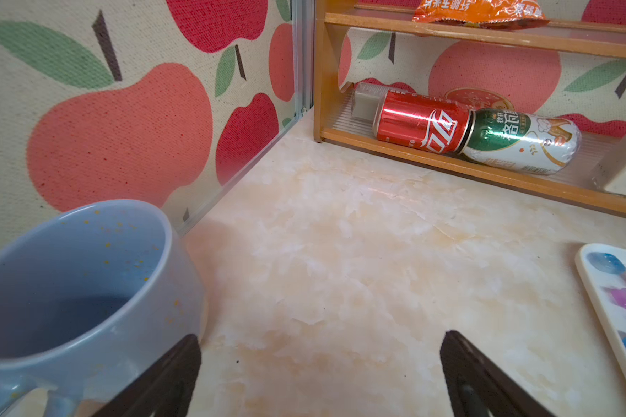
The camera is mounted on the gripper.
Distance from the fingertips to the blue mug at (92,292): 17.5 cm.
